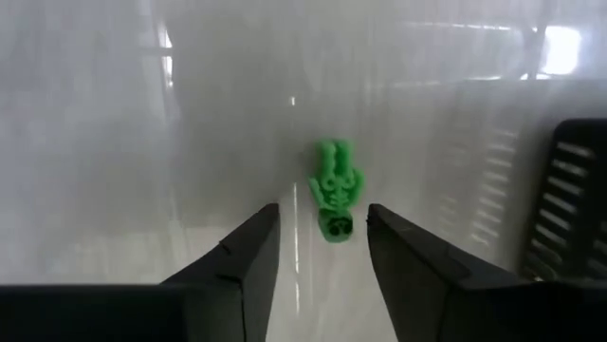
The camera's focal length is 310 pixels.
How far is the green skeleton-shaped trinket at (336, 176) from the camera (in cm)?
10.3
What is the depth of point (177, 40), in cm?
8.9
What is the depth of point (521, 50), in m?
0.113
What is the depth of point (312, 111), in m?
0.103
